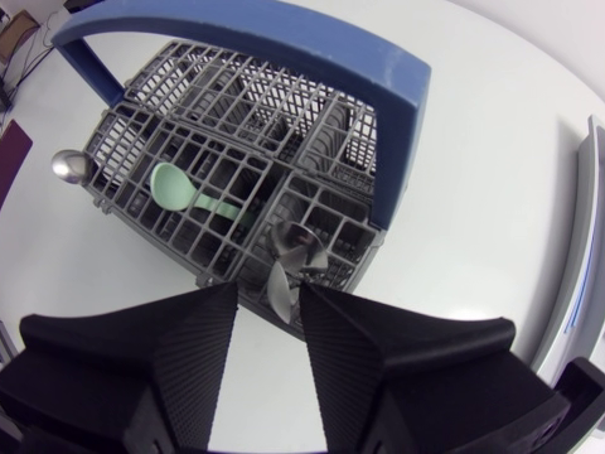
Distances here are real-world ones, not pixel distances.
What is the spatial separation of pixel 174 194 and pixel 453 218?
0.795ft

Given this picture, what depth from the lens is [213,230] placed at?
14.9 centimetres

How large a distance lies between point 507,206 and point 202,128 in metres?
0.30

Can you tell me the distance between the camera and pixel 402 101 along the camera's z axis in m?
0.06

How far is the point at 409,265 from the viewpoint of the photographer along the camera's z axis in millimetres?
247

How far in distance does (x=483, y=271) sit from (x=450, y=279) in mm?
38

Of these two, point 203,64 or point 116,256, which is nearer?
point 203,64

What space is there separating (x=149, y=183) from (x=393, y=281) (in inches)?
8.30

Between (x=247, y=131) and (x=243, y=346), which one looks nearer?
(x=247, y=131)

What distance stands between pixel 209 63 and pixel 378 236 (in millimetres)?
166

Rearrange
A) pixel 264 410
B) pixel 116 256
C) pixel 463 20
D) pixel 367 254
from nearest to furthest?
pixel 367 254, pixel 264 410, pixel 116 256, pixel 463 20

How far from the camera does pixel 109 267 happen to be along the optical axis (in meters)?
0.27

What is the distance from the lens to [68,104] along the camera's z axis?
0.37m

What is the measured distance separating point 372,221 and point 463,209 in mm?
174

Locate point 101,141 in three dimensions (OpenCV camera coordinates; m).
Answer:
(-0.152, -0.064, 0.173)

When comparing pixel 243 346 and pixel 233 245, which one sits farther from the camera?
pixel 243 346

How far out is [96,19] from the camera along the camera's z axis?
0.218ft

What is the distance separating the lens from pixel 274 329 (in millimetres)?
244

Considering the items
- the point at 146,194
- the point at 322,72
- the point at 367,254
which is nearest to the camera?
the point at 322,72

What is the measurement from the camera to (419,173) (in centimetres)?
26.7

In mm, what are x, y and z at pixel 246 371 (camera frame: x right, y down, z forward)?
(-48, 133, 235)

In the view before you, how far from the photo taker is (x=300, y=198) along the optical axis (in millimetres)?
145

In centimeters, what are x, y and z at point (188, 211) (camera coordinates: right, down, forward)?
(-6.3, -0.8, 15.0)
